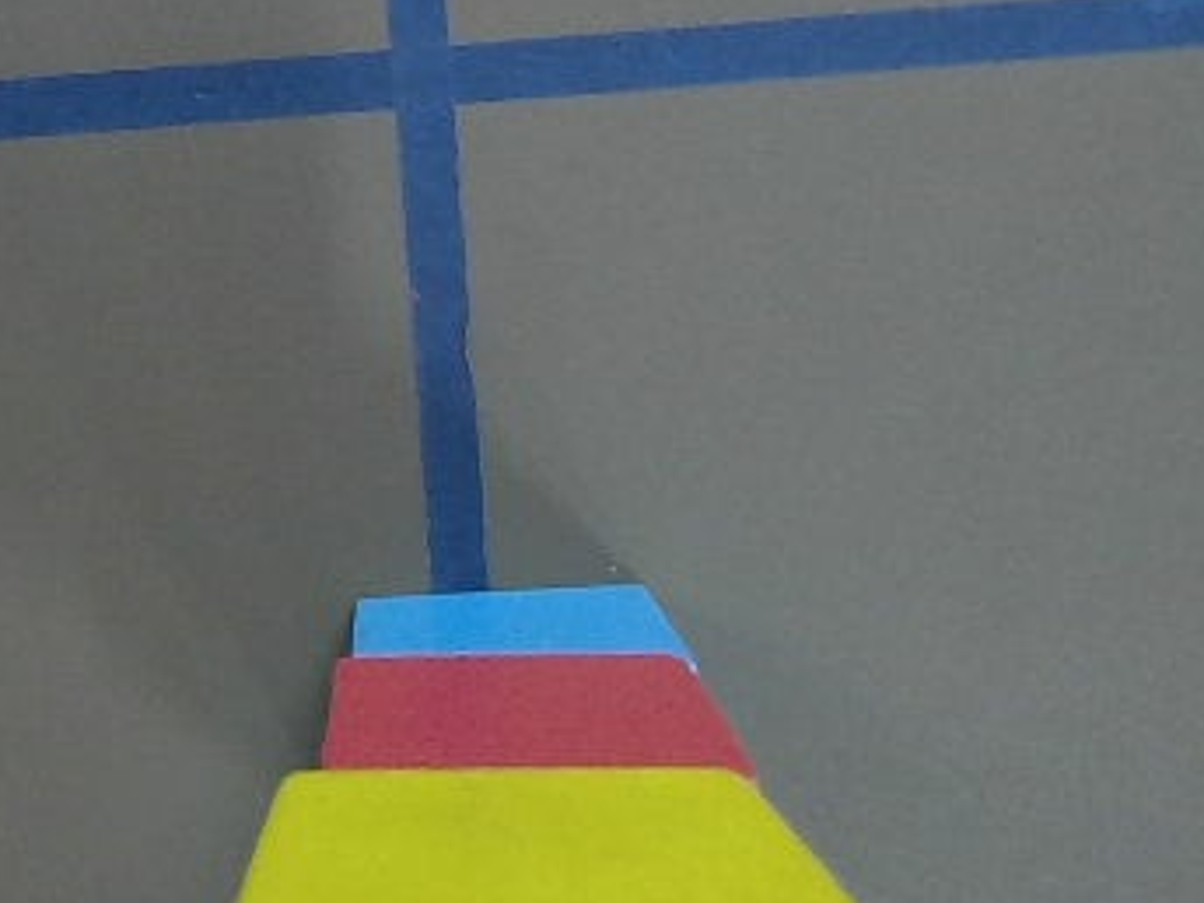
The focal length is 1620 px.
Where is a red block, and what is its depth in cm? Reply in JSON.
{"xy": [407, 712], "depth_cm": 20.1}
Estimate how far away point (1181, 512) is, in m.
0.279
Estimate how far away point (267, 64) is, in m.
0.273
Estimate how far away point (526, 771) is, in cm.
17.5
